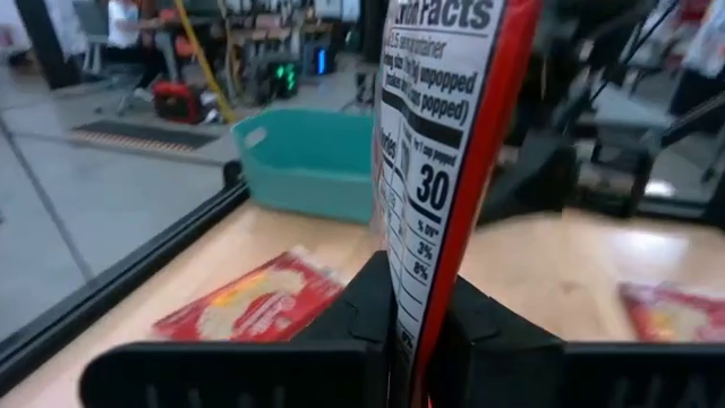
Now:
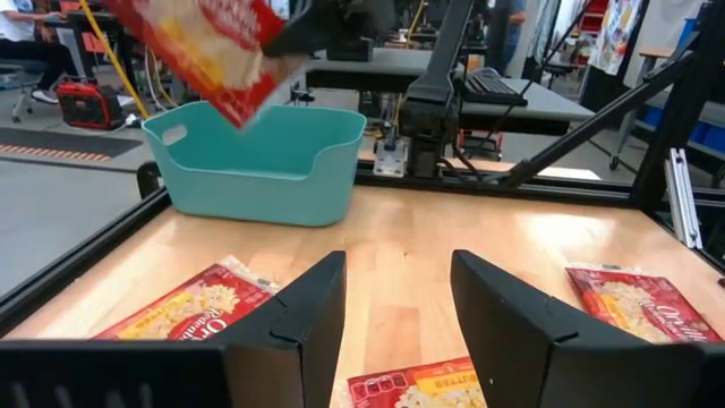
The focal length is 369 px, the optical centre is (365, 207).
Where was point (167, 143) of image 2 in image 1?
[250, 143]
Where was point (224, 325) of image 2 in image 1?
[293, 305]
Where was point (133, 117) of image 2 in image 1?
[214, 112]
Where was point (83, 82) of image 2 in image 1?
[175, 82]
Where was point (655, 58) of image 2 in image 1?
out of view
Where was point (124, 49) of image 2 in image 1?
[209, 51]
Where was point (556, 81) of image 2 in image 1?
[642, 82]
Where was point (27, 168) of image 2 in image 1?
[127, 157]
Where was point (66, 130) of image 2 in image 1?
[159, 125]
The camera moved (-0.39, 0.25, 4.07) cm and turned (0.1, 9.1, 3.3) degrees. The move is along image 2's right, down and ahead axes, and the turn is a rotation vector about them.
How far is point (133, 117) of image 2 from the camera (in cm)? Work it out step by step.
Same point in image 1: (214, 112)
Lens distortion: small
Without the rotation = (214, 112) rotated by (-0.1, -9.1, -3.3) degrees = (134, 116)
Disparity in x = 134 - 133 = 1 px, too small to triangulate
Depth ≈ 353.1 cm
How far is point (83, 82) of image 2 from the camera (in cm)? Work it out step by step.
Same point in image 1: (175, 82)
Lens distortion: small
Without the rotation = (175, 82) rotated by (-0.1, -9.1, -3.3) degrees = (86, 84)
Disparity in x = 86 - 83 = 3 px, too small to triangulate
Depth ≈ 346.2 cm
